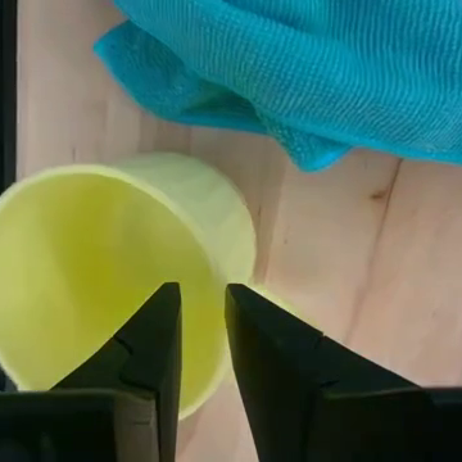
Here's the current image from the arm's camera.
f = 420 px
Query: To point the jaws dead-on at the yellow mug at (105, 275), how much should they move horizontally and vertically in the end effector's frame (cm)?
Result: Shift 4.3 cm to the left and 3.2 cm down.
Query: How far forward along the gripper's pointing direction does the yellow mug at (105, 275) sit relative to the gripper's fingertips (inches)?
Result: Around 3.2 in to go.
